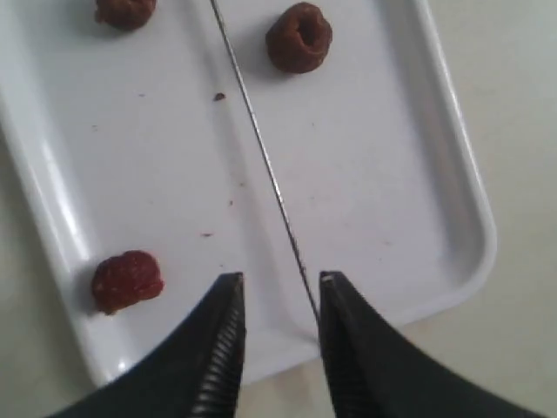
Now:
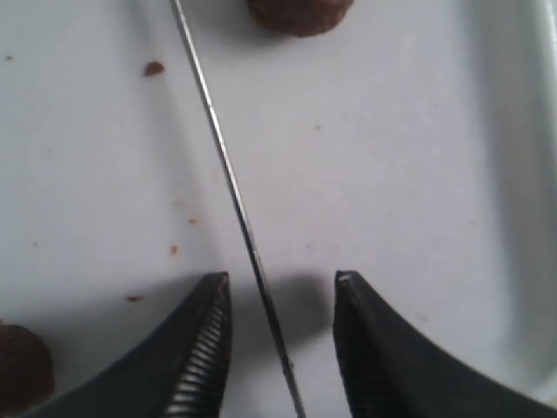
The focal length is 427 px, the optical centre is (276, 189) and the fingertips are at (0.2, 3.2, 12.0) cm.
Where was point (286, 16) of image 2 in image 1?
[291, 63]
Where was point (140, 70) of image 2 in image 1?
[210, 97]
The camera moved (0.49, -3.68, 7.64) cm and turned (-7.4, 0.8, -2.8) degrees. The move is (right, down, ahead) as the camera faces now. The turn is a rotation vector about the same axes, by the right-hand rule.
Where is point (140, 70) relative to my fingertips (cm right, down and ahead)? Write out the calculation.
Same point in image 1: (210, 97)
Lens distortion: small
Without the rotation = (210, 97) rotated by (7.4, -0.8, 2.8) degrees = (207, 34)
Shift in x = 207 − 140 = 67 px
Pixels from centre = 207 − 276 = -69 px
Depth = (focal length × move right − pixels from centre × move ahead) / shift = (427 × 0.49 − (-69) × 7.64) / 67 = (209.23 − (-527.16)) / 67 = 736.39 / 67 = 11.0 cm
Right of the camera = (x − centre x) × depth / focal length = (140 − 276) × 11.0 / 427 = -3.5 cm
Down from the camera = (y − centre y) × depth / focal length = (70 − 189) × 11.0 / 427 = -3.1 cm
From the fingertips = (right, down, depth) − fingertips = (-3.5, -3.1, 11.0) − (0.2, 3.2, 12.0) = (-3.7, -6.3, -1.0) cm
Between the fingers? no
